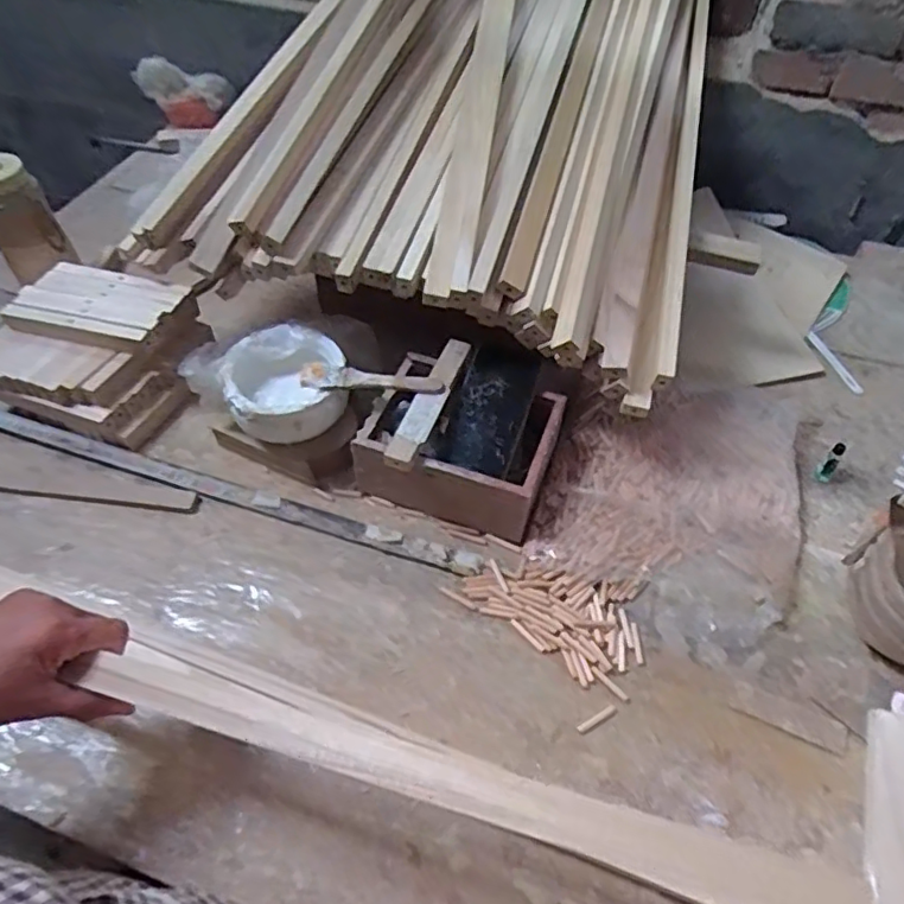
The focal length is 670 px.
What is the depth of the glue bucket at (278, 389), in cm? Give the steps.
Edge pixels: (221, 391), (348, 391)
True span across the view ≈ 13.5 cm
Apparent span = 348 − 221 = 127 px
Distance = focal length × true span / apparent span = 670 × 13.5 / 127 = 71.2 cm
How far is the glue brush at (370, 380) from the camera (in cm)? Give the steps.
Edge pixels: (300, 374), (444, 391)
True span across the view ≈ 14.7 cm
Apparent span = √((444 − 300)² + (391 − 374)²) = 145 px
Distance = focal length × true span / apparent span = 670 × 14.7 / 145 = 67.9 cm
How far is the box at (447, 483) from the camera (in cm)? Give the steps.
Edge pixels: (375, 404), (549, 464)
True span across the view ≈ 19.5 cm
Apparent span = √((549 − 375)² + (464 − 404)²) = 184 px
Distance = focal length × true span / apparent span = 670 × 19.5 / 184 = 71.0 cm
